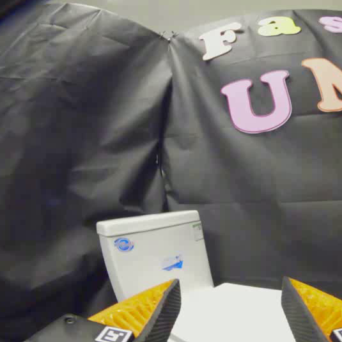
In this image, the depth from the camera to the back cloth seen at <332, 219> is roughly 54.4 centimetres.
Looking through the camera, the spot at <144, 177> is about 93.3 centimetres away.
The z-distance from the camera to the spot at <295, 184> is 65.2 centimetres.
